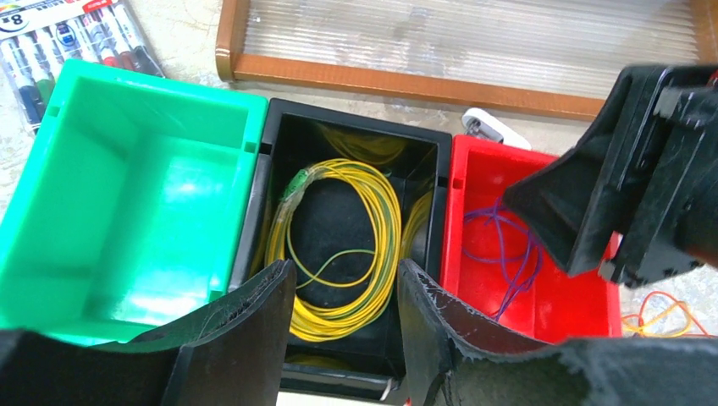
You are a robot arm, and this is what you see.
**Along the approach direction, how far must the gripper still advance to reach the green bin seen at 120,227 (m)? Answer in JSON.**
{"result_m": 0.09}

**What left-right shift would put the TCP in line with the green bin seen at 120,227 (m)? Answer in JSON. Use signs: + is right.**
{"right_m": -0.17}

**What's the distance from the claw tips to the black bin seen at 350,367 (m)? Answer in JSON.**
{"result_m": 0.12}

